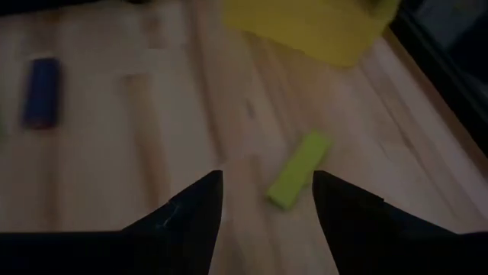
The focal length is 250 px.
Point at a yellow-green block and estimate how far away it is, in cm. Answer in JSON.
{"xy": [300, 168], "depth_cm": 21.3}
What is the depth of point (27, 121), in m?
0.231
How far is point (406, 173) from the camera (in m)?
0.224
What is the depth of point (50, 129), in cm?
23.5
